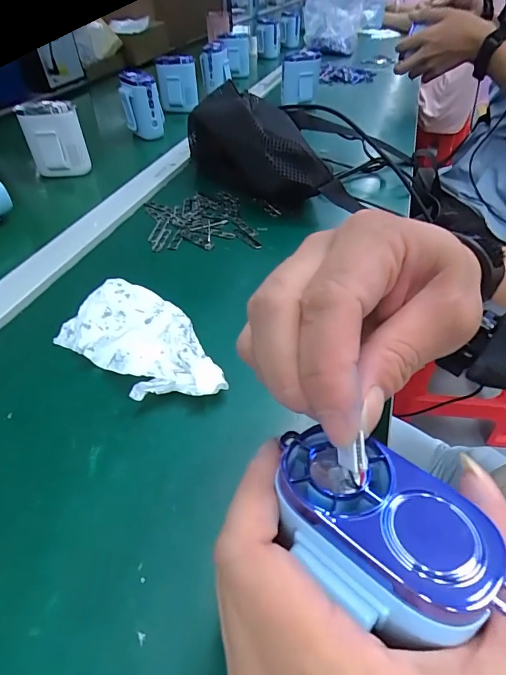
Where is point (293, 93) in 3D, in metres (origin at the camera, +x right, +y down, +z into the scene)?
(0.076, -0.451, 0.719)

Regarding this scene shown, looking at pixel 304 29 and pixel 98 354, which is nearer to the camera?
pixel 98 354

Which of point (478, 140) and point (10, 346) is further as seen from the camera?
point (478, 140)

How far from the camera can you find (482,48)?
0.593 meters

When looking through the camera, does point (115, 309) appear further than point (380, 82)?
No

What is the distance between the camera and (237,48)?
0.889 metres

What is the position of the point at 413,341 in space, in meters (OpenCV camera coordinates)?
(0.056, 0.001, 0.136)

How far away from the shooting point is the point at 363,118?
961 millimetres

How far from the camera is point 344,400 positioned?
11.1 centimetres

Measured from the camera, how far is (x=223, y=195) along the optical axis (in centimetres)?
46.5

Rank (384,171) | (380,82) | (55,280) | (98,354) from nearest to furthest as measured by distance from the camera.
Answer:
(98,354), (55,280), (384,171), (380,82)

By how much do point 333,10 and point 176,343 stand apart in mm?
1217

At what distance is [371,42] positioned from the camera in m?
1.298

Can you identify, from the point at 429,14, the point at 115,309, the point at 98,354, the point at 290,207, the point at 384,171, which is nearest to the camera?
the point at 98,354

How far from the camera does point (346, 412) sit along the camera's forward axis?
11.1 centimetres

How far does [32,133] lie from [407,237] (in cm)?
52.6

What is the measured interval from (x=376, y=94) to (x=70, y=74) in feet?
2.337

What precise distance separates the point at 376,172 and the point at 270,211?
0.563 feet

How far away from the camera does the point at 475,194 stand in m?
0.744

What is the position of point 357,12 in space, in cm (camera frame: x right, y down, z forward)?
(27.0, -84.4, 100.9)

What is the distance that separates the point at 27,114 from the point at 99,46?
2.105 feet

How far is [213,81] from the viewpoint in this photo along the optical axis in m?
0.808

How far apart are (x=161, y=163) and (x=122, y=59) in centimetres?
67.7
